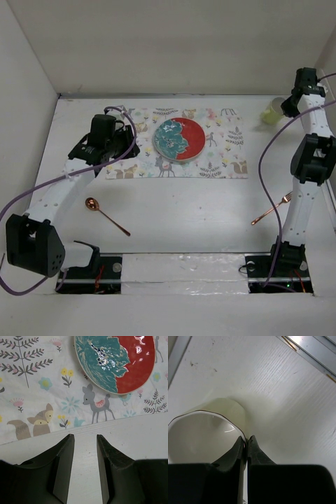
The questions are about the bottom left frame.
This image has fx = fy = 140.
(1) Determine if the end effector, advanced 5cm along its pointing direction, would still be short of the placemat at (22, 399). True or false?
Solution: true
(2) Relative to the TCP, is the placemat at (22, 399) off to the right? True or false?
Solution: false
